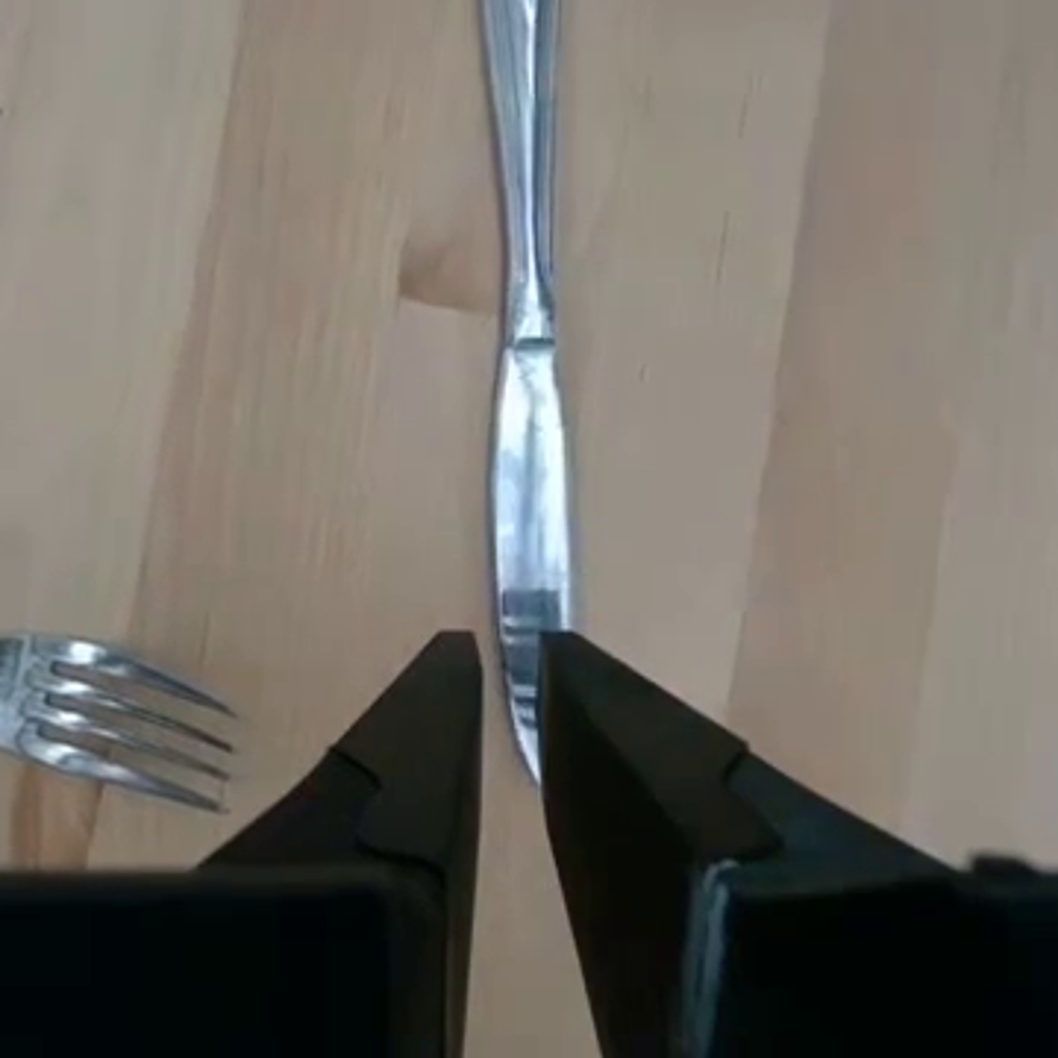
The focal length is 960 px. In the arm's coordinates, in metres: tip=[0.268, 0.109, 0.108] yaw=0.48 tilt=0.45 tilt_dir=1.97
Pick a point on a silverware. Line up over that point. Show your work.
Silverware: at (533, 601)
Where the gripper would land: (443, 652)
Error right in the picture: about 0.021 m
Error up in the picture: about 0.012 m
Picture right, in the arm's axes = (cos(yaw), sin(yaw)) = (cos(0.48), sin(0.48)) = (0.887, 0.462)
Picture up, in the arm's axes = (-sin(yaw), cos(yaw)) = (-0.462, 0.887)
Move = error right * picture right + error up * picture up = 0.021 * (0.887, 0.462) + 0.012 * (-0.462, 0.887) = (0.013, 0.020) m
Goal = tip + move = (0.268, 0.109) + (0.013, 0.020) = (0.281, 0.129) m
Distance to move = sqrt(0.013^2 + 0.020^2) = 0.024 m
Lined up before moving (within 0.02 m)? 0.024 >= 0.02, so no
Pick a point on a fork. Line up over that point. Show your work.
Fork: at (30, 689)
Where the gripper would land: (443, 652)
Error right in the picture: about -0.091 m
Error up in the picture: about -0.009 m
Picture right, in the arm's axes = (cos(yaw), sin(yaw)) = (cos(0.48), sin(0.48)) = (0.887, 0.462)
Picture up, in the arm's axes = (-sin(yaw), cos(yaw)) = (-0.462, 0.887)
Move = error right * picture right + error up * picture up = -0.091 * (0.887, 0.462) + (-0.009) * (-0.462, 0.887) = (-0.077, -0.050) m
Goal = tip + move = (0.268, 0.109) + (-0.077, -0.050) = (0.191, 0.059) m
Distance to move = sqrt((-0.077)^2 + (-0.050)^2) = 0.092 m
Lined up before moving (within 0.02 m)? 0.092 >= 0.02, so no
